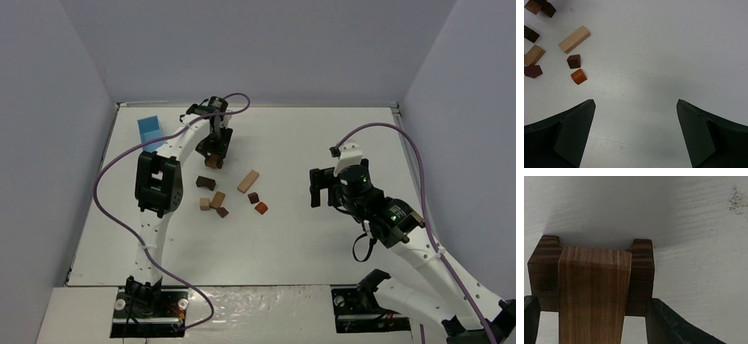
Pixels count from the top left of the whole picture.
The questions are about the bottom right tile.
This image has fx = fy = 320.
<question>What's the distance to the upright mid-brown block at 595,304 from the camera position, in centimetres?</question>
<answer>Approx. 14.1cm</answer>
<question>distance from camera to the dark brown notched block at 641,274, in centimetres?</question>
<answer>Approx. 14.9cm</answer>
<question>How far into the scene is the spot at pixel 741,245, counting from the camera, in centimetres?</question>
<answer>Approx. 17.6cm</answer>
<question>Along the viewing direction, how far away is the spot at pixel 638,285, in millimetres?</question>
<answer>Approx. 152mm</answer>
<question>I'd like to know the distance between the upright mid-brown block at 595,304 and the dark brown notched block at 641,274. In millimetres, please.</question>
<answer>Approx. 25mm</answer>
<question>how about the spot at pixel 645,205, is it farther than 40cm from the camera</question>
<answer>No</answer>
